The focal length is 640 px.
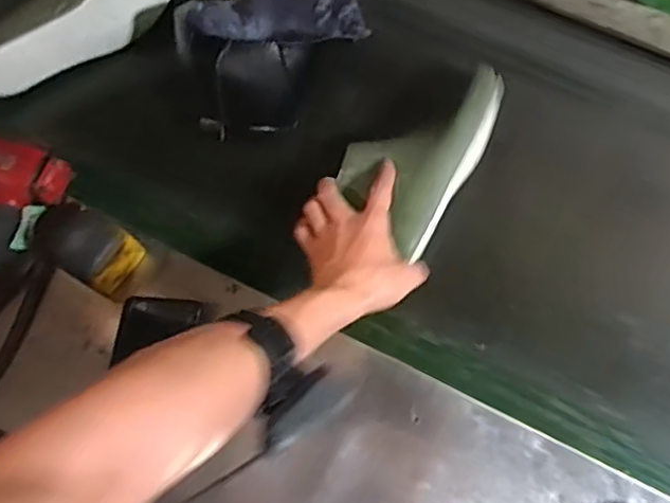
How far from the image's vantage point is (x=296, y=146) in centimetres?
75.6

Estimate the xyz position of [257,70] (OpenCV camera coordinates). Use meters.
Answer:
(-0.079, -0.192, 0.682)

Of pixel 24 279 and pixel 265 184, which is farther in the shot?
pixel 265 184

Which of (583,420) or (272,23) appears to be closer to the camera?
(583,420)

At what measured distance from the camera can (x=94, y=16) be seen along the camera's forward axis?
0.81 metres

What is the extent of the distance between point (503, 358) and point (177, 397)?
1.240 feet

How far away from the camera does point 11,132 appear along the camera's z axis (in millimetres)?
806

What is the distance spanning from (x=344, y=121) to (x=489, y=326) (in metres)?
0.30

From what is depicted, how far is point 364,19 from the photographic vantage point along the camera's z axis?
29.22 inches

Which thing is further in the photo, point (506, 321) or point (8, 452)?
point (506, 321)

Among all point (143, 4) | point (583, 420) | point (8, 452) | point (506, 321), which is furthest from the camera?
point (143, 4)

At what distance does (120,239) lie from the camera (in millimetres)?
625

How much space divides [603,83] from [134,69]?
619 millimetres

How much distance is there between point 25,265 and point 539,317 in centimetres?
53.0

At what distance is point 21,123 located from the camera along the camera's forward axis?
0.82m

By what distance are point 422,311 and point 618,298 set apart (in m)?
0.22

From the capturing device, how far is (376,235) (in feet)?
1.82

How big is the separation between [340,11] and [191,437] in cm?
56.4

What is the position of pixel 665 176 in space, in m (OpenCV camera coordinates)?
(0.405, -0.092, 0.738)

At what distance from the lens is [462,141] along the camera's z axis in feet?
2.05

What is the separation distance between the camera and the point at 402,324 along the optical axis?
2.182 ft

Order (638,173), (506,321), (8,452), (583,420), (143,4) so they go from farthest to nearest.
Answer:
(143,4), (638,173), (506,321), (583,420), (8,452)

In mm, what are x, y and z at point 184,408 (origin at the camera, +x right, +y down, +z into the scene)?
(-85, 90, 383)
